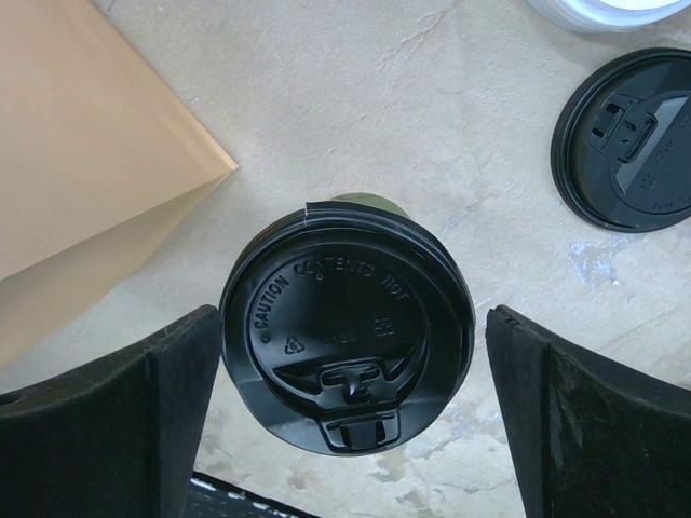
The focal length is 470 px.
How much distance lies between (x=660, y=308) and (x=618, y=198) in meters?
0.081

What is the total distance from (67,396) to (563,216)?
24.1 cm

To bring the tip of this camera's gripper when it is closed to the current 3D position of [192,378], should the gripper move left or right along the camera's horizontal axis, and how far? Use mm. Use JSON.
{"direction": "left", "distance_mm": 43}

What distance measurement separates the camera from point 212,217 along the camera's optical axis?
0.267 metres

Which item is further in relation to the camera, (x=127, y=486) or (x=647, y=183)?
(x=647, y=183)

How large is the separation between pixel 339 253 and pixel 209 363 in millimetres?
50

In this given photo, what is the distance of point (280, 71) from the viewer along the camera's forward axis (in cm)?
23.8

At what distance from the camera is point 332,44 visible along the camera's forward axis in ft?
0.760

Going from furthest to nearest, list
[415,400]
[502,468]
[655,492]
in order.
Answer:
[502,468], [415,400], [655,492]

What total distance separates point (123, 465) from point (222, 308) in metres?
0.061

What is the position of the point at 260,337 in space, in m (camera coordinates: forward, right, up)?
(0.144, -0.026, -0.024)

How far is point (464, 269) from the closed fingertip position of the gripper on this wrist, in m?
0.132

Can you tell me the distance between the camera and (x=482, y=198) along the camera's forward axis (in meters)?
0.250

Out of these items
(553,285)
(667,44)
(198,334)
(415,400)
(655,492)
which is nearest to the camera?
(655,492)

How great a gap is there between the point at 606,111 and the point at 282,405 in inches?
7.58

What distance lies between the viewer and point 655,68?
0.678 ft

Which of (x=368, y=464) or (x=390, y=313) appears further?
(x=368, y=464)

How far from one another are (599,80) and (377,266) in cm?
16.4

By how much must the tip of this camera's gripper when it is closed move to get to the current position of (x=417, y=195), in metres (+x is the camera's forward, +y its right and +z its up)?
(0.103, 0.036, 0.052)

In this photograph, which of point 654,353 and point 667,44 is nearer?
point 667,44

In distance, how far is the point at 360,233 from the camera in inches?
5.22

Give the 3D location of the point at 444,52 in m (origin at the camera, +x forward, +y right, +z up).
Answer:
(0.228, 0.048, 0.101)

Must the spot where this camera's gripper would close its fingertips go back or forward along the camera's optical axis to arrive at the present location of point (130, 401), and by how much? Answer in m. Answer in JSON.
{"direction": "back", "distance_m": 0.059}

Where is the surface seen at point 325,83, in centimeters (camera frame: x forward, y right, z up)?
(23.8, -1.0, 8.8)

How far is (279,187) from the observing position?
258 millimetres

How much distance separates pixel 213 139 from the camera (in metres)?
0.252

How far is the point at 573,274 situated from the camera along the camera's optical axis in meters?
0.259
